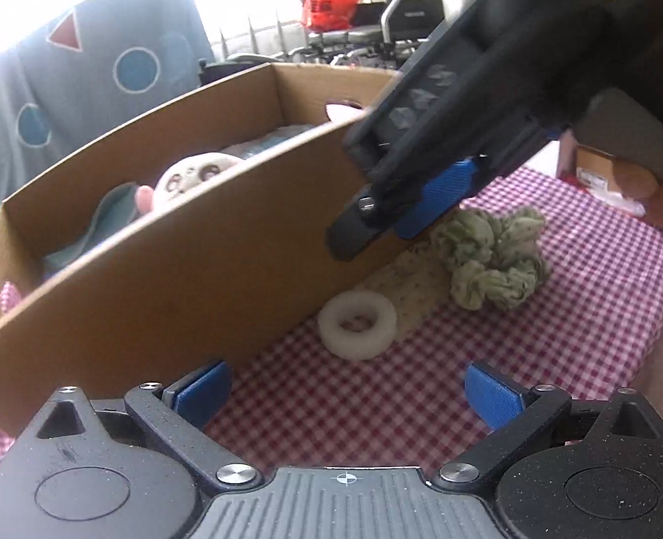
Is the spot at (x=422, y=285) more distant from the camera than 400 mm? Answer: No
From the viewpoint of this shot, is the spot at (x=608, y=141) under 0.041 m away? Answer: No
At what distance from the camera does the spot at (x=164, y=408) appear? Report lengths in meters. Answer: 0.082 m
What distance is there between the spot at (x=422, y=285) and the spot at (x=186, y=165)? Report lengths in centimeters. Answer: 19.6 cm
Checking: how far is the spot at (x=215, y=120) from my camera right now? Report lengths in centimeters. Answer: 38.2 cm
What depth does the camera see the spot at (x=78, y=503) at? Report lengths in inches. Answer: 1.5 in
